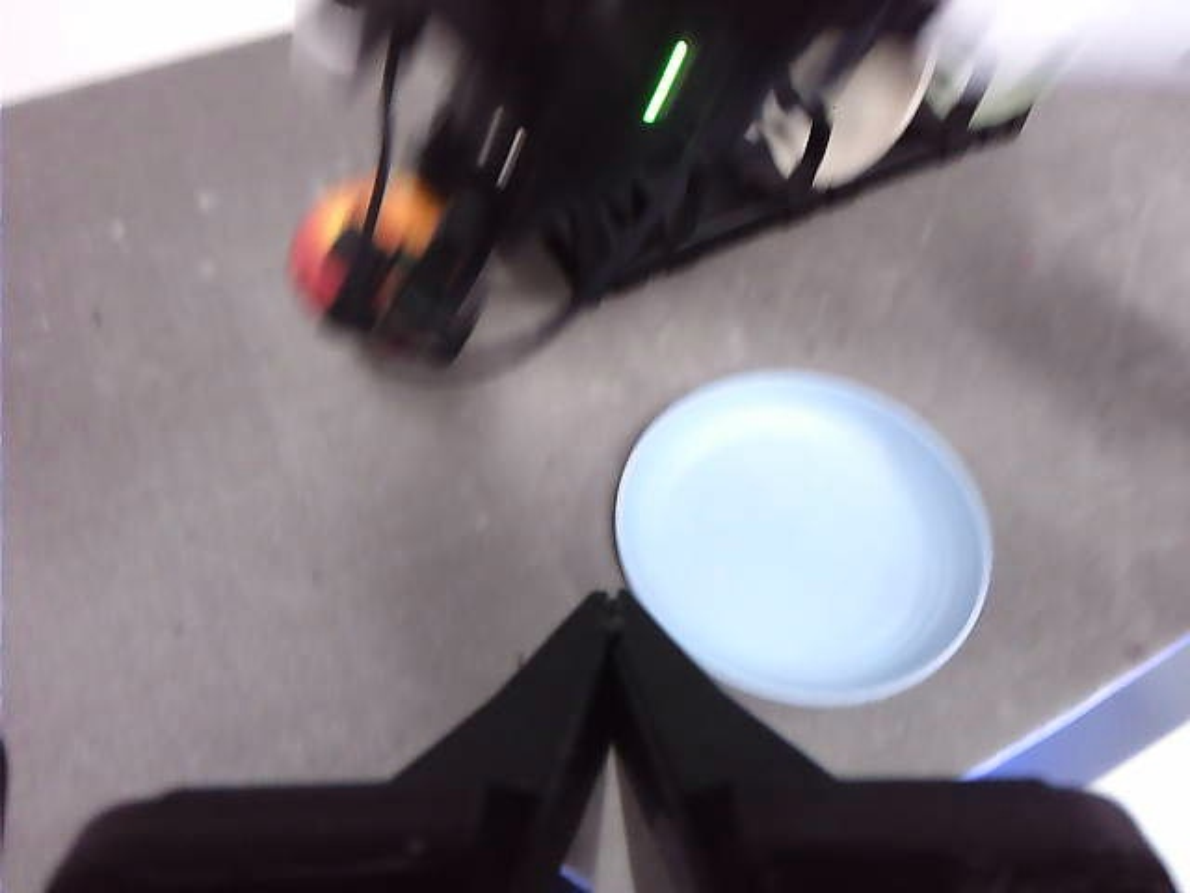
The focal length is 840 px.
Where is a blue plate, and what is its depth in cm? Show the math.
Pixel: (804, 534)
Endpoints: (675, 406), (936, 668)
Size in the image = √((936 − 675)² + (668 − 406)²) = 370 px
True size ≈ 19.7 cm
Distance = focal length × true size ÷ size in the image = 840 × 19.7 ÷ 370 = 44.7 cm
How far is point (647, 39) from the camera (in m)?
0.244
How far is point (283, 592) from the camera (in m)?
0.457
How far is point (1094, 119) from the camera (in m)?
0.680
